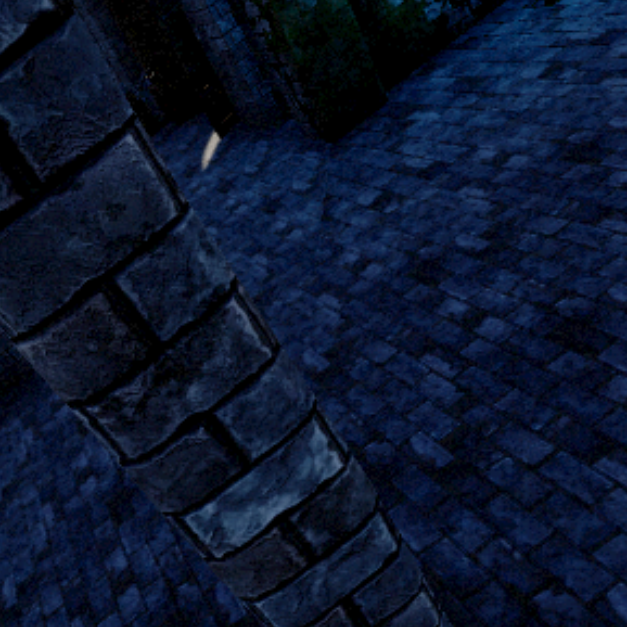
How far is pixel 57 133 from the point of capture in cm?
129

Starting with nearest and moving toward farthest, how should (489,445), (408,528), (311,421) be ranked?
1. (311,421)
2. (408,528)
3. (489,445)

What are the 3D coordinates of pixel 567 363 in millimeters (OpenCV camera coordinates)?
(1435, 333, 4341)

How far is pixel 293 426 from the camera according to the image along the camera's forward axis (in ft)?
5.71

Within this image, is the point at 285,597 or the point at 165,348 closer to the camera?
the point at 165,348

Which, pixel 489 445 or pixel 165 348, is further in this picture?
pixel 489 445

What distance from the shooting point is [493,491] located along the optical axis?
3798 millimetres

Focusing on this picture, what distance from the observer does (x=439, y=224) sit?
6249mm

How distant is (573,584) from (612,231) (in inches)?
107

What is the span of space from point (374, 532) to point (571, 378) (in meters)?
2.58

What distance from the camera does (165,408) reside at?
1.56 meters

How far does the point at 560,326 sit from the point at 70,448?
4188mm

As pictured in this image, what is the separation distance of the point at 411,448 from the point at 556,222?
217 cm

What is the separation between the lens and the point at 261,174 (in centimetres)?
924

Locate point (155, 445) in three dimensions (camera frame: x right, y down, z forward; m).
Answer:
(-0.37, 0.31, 1.57)

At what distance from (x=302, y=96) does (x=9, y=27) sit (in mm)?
7778

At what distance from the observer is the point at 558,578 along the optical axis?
325cm

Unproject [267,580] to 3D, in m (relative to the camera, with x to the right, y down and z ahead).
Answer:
(-0.13, 0.75, 1.85)

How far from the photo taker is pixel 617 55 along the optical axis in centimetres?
714

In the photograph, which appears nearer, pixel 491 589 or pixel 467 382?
pixel 491 589

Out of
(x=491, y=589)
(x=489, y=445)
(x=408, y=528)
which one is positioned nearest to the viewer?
(x=491, y=589)

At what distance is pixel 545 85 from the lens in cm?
736

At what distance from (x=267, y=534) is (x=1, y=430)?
6268mm
